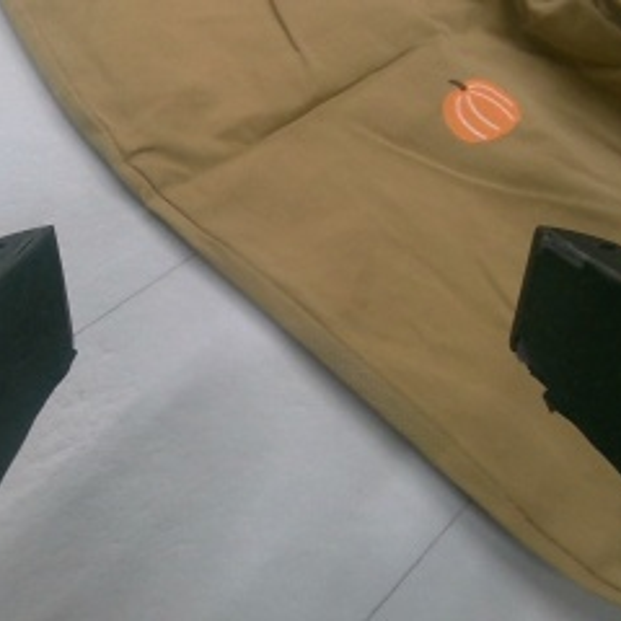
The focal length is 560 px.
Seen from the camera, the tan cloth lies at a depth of 17 cm.
